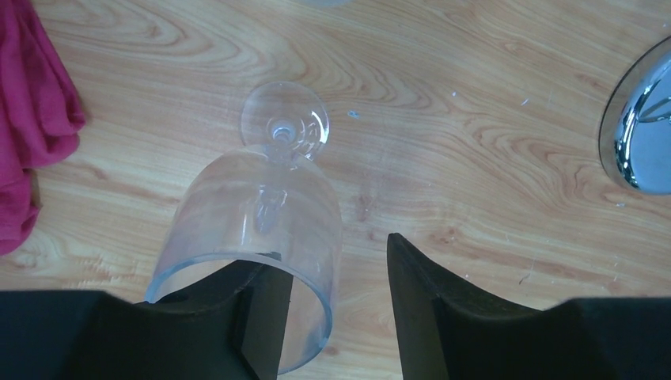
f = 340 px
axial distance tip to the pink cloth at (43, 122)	8.9 cm
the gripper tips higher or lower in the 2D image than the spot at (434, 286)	higher
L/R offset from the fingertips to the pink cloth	19.3 cm to the left
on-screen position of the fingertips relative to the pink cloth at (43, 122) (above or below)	below
